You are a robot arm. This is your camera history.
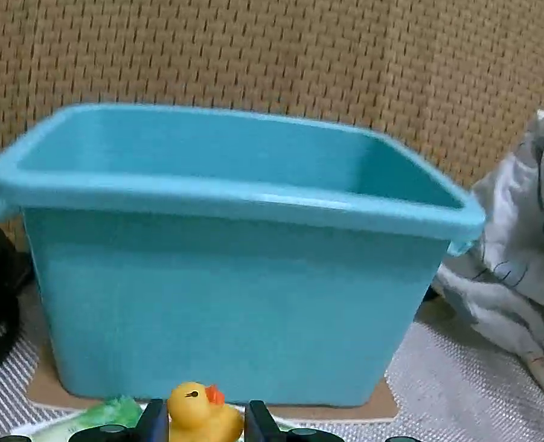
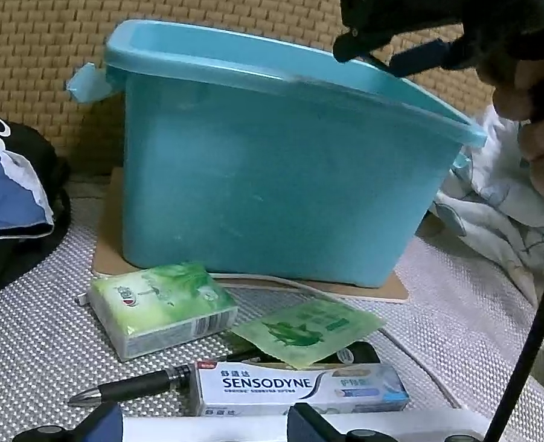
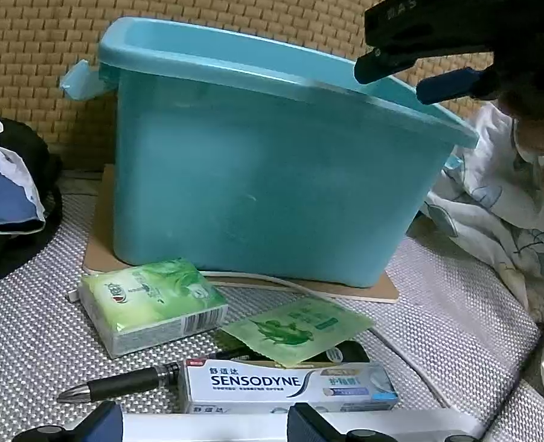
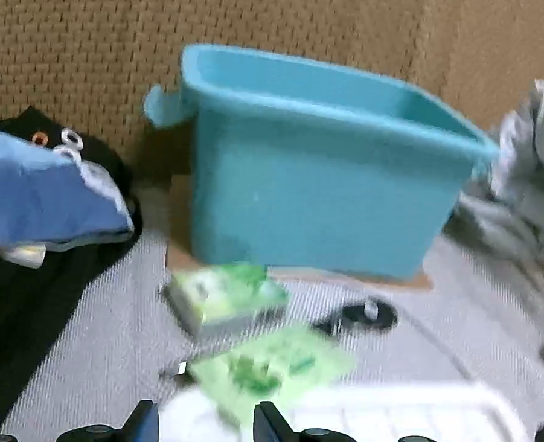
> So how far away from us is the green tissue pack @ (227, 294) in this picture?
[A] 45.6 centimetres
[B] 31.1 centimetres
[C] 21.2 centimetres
B
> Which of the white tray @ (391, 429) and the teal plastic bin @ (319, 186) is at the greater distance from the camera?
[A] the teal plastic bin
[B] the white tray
A
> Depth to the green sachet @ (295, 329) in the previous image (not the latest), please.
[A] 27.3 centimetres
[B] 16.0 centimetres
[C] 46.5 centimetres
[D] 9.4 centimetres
A
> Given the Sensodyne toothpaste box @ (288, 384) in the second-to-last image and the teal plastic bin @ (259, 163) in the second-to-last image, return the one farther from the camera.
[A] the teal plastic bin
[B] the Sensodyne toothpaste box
A
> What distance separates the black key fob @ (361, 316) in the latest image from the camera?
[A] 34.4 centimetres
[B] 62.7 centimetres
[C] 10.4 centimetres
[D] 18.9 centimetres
A
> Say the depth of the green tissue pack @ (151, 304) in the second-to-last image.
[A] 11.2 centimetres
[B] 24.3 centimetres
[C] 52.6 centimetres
B
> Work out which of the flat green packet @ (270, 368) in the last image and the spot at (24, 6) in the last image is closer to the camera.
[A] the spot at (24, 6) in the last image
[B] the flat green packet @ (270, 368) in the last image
B
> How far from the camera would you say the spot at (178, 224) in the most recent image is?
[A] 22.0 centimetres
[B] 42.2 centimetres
B
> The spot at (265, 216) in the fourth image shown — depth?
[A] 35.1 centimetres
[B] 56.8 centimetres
A
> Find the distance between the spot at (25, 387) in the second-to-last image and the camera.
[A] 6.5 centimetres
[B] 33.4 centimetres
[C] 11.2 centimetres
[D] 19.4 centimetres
D
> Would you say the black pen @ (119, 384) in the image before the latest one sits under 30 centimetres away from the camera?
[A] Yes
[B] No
A
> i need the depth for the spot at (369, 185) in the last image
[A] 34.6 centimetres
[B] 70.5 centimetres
A
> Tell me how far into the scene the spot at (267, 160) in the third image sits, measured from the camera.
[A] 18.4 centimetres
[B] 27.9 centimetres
B
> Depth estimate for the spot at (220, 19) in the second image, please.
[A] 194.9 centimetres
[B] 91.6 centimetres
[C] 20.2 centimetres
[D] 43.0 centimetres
D
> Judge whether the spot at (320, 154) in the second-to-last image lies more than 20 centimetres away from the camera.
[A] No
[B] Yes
B
